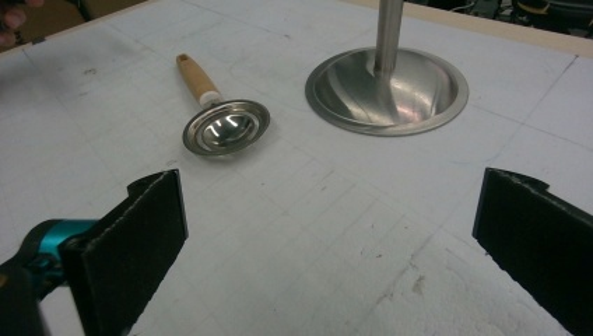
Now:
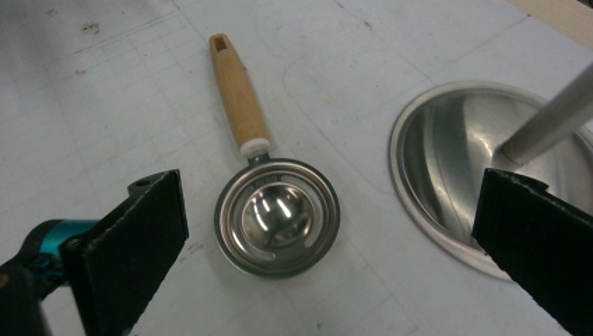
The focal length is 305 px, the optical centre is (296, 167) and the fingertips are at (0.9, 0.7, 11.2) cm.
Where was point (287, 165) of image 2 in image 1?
[233, 104]
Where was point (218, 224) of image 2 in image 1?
[186, 142]
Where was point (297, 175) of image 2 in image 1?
[240, 108]
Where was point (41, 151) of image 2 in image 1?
[54, 137]
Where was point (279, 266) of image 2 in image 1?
[229, 151]
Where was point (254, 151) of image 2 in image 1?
[209, 101]
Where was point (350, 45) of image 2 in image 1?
[276, 47]
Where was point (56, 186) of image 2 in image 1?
[66, 152]
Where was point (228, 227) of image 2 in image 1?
[193, 142]
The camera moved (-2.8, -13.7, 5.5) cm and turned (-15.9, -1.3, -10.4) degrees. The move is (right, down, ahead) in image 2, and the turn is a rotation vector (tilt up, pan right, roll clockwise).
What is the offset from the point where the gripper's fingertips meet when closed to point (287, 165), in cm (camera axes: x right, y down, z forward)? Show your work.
Match in image 1: (233, 104)
Lens distortion: small
Corrected for the turn = (233, 104) rotated by (15.9, 1.3, 10.4) degrees = (256, -3)
Shift in y = -3 - 165 = -168 px
Pixels from centre = -3 - 167 = -170 px
Depth = (focal length × move down - pixels from centre × move ahead) / shift = (305 × (-13.7) - (-170) × 5.5) / (-168) = (-4178.5 - (-935)) / (-168) = -3243.5 / (-168) = 19.3 cm
Right of the camera = (x - centre x) × depth / focal length = (287 - 296) × 19.3 / 305 = -0.6 cm
Down from the camera = (y - centre y) × depth / focal length = (165 - 167) × 19.3 / 305 = -0.1 cm
From the fingertips = (right, down, depth) - fingertips = (-0.6, -0.1, 19.3) - (0.9, 0.7, 11.2) = (-1.5, -0.8, 8.1) cm
Between the fingers? no
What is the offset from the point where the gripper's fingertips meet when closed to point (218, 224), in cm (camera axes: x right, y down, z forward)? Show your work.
Match in image 1: (186, 142)
Lens distortion: small
Corrected for the turn = (186, 142) rotated by (15.9, 1.3, 10.4) degrees = (201, 33)
Shift in y = 33 - 224 = -191 px
Pixels from centre = 33 - 167 = -134 px
Depth = (focal length × move down - pixels from centre × move ahead) / shift = (305 × (-13.7) - (-134) × 5.5) / (-191) = (-4178.5 - (-737)) / (-191) = -3441.5 / (-191) = 18.0 cm
Right of the camera = (x - centre x) × depth / focal length = (218 - 296) × 18.0 / 305 = -4.6 cm
Down from the camera = (y - centre y) × depth / focal length = (224 - 167) × 18.0 / 305 = 3.4 cm
From the fingertips = (right, down, depth) - fingertips = (-4.6, 3.4, 18.0) - (0.9, 0.7, 11.2) = (-5.5, 2.7, 6.8) cm
Between the fingers? no
